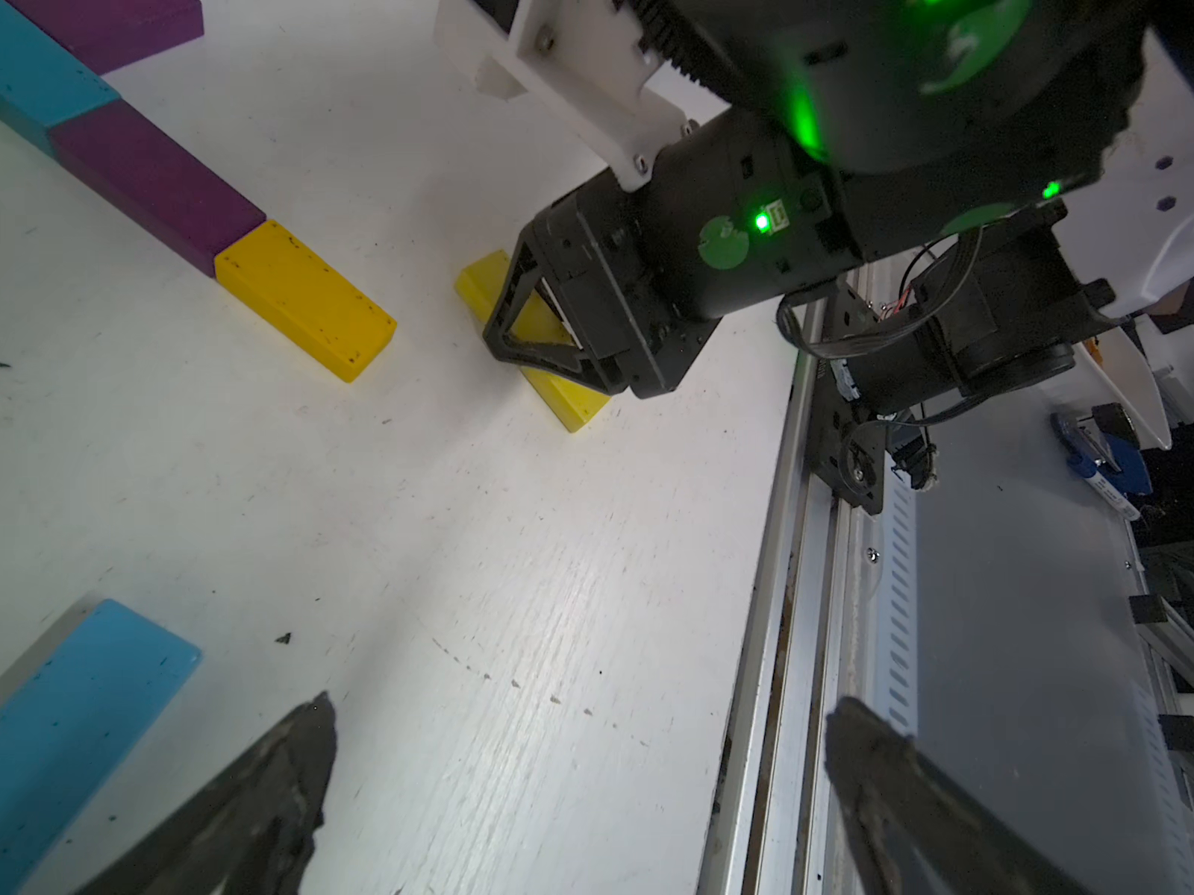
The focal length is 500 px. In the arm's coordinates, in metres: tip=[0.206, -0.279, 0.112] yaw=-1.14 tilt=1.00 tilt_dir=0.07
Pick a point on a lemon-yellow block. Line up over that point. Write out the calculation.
Lemon-yellow block: pixel (272, 271)
Where the gripper would land: (436, 709)
Offset right in the image ≈ -0.083 m
Offset up in the image ≈ 0.140 m
Image right, in the arm's axes = (cos(yaw), sin(yaw)) = (cos(-1.14), sin(-1.14)) = (0.418, -0.909)
Image up, in the arm's axes = (-sin(yaw), cos(yaw)) = (0.909, 0.418)
Move = offset right × image right + offset up × image up = -0.083 × (0.418, -0.909) + 0.140 × (0.909, 0.418) = (0.093, 0.134) m
Target = tip + move = (0.206, -0.279) + (0.093, 0.134) = (0.299, -0.145) m
Distance to move = √(0.093² + 0.134²) = 0.163 m
Lined up before the move (within 0.02 m)? 0.163 ≥ 0.02, so no
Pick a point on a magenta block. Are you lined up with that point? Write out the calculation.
Magenta block: pixel (122, 156)
Where the gripper would land: (436, 709)
Offset right in the image ≈ -0.135 m
Offset up in the image ≈ 0.166 m
Image right, in the arm's axes = (cos(yaw), sin(yaw)) = (cos(-1.14), sin(-1.14)) = (0.418, -0.909)
Image up, in the arm's axes = (-sin(yaw), cos(yaw)) = (0.909, 0.418)
Move = offset right × image right + offset up × image up = -0.135 × (0.418, -0.909) + 0.166 × (0.909, 0.418) = (0.094, 0.192) m
Target = tip + move = (0.206, -0.279) + (0.094, 0.192) = (0.300, -0.087) m
Distance to move = √(0.094² + 0.192²) = 0.214 m
Lined up (within 0.02 m)? 0.214 ≥ 0.02, so no
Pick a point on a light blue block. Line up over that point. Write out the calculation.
Light blue block: pixel (13, 818)
Where the gripper would land: (436, 709)
Offset right in the image ≈ -0.100 m
Offset up in the image ≈ -0.020 m
Image right, in the arm's axes = (cos(yaw), sin(yaw)) = (cos(-1.14), sin(-1.14)) = (0.418, -0.909)
Image up, in the arm's axes = (-sin(yaw), cos(yaw)) = (0.909, 0.418)
Move = offset right × image right + offset up × image up = -0.100 × (0.418, -0.909) + (-0.020) × (0.909, 0.418) = (-0.060, 0.083) m
Target = tip + move = (0.206, -0.279) + (-0.060, 0.083) = (0.146, -0.196) m
Distance to move = √((-0.060)² + 0.083²) = 0.102 m
Lined up before the move (within 0.02 m)? 0.102 ≥ 0.02, so no
